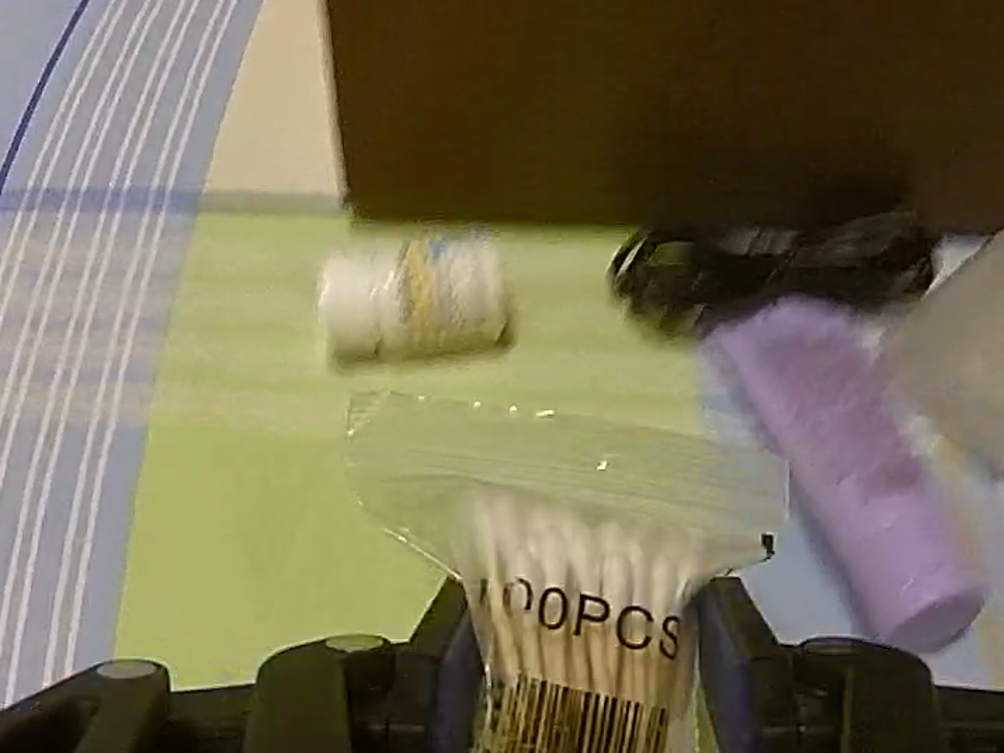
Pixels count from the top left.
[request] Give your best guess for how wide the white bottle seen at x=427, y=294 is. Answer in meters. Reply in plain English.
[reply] To grasp the white bottle seen at x=427, y=294, the gripper must open about 0.030 meters.
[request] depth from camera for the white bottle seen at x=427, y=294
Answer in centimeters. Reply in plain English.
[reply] The white bottle seen at x=427, y=294 is at a depth of 26.4 centimeters.
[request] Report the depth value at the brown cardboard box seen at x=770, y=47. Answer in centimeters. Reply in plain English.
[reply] The brown cardboard box seen at x=770, y=47 lies at roughly 25.2 centimeters from the camera.
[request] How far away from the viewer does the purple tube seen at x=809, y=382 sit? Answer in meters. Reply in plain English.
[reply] From the viewpoint of this photo, the purple tube seen at x=809, y=382 is 0.272 meters away.
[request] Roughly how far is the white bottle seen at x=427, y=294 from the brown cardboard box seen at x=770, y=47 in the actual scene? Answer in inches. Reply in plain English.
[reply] Taking depth into account, the white bottle seen at x=427, y=294 and the brown cardboard box seen at x=770, y=47 are 4.2 inches apart.
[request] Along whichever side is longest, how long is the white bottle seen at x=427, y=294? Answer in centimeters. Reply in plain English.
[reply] The object referred to as the white bottle seen at x=427, y=294 is roughly 4.8 centimeters long.
